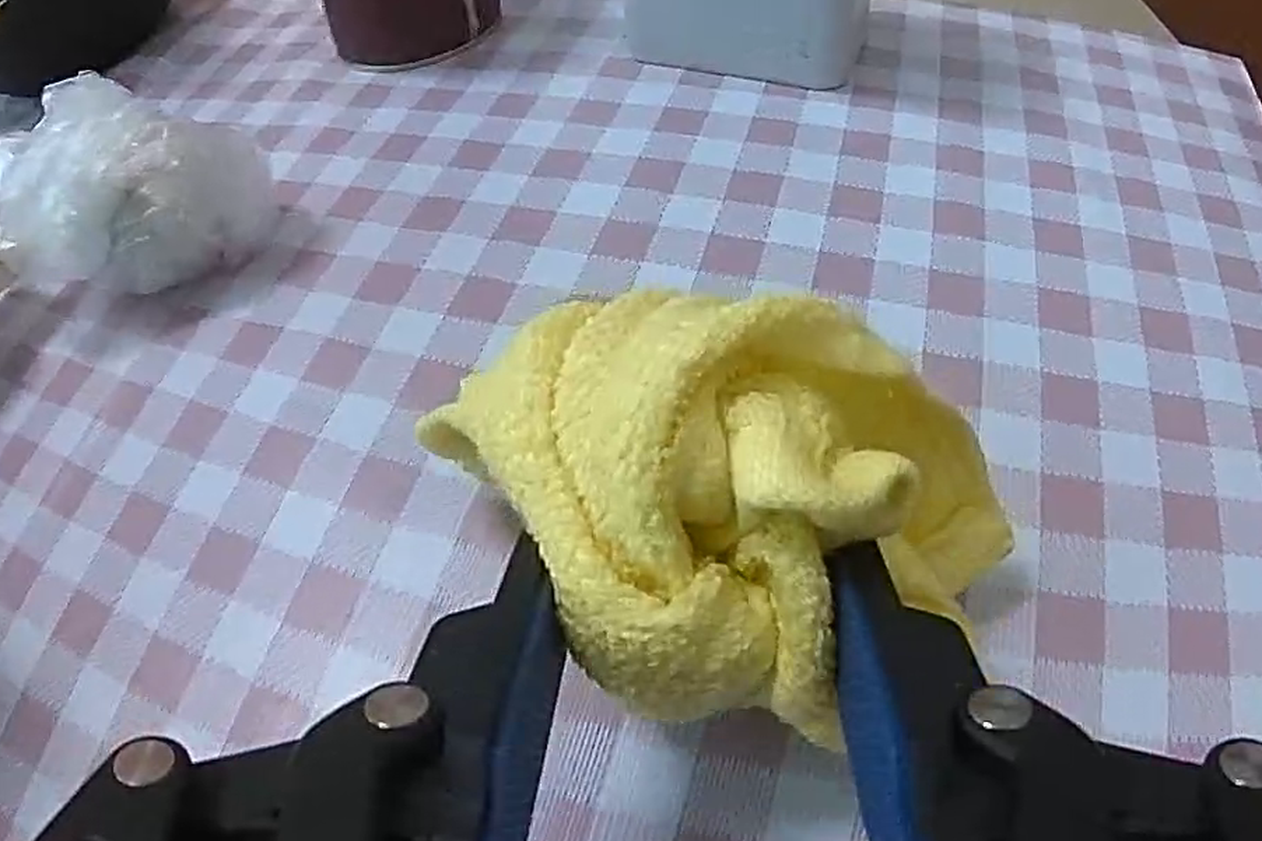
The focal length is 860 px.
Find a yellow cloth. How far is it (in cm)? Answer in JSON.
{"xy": [684, 452], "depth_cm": 10.5}
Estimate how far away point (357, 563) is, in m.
0.163
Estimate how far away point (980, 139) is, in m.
0.255
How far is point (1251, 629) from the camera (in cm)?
14.1
